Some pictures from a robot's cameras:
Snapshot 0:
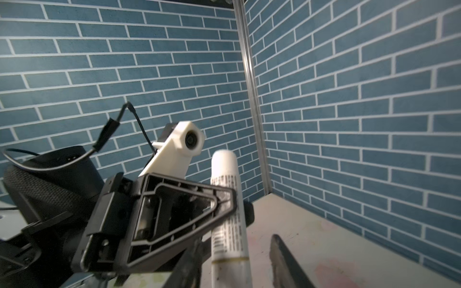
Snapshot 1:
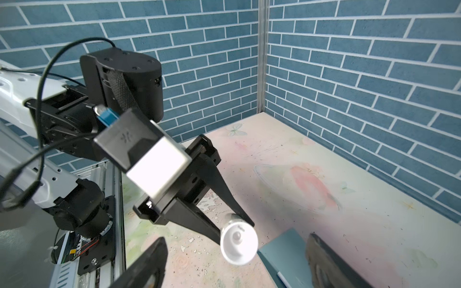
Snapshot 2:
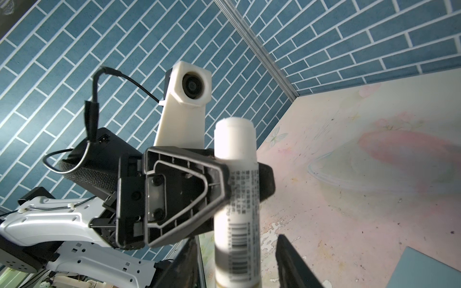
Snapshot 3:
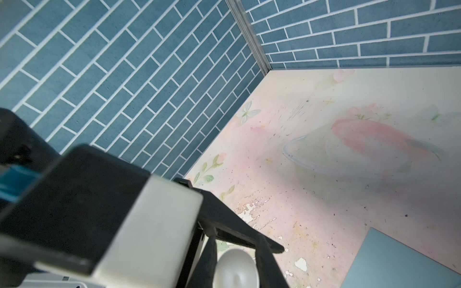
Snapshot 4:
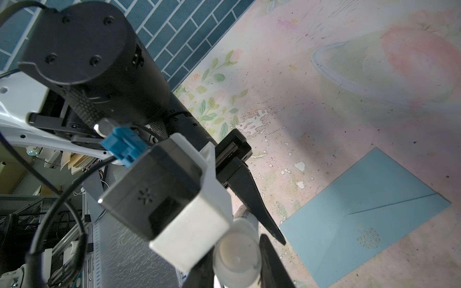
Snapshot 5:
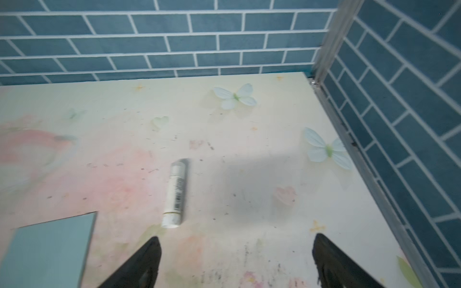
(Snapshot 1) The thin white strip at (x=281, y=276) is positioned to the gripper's right.
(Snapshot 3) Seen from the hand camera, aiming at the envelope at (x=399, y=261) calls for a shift down.
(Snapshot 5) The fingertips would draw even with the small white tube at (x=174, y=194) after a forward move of 0.138 m.
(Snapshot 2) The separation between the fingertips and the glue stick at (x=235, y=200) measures 0.033 m.
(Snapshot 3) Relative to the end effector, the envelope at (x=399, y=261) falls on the right.
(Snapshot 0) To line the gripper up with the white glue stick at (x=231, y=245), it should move 0.001 m to the left and 0.008 m down.
